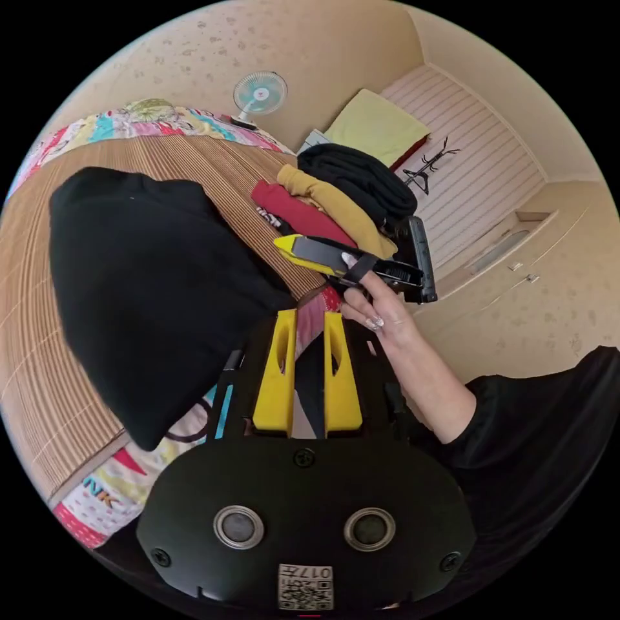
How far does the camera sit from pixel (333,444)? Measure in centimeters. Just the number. 4.9
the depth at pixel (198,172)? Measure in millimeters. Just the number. 356
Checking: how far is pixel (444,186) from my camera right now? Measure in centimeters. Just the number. 152.9
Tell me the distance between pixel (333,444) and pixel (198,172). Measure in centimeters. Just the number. 62.8
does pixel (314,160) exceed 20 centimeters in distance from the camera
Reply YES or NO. YES
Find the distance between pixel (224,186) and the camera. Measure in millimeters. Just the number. 392
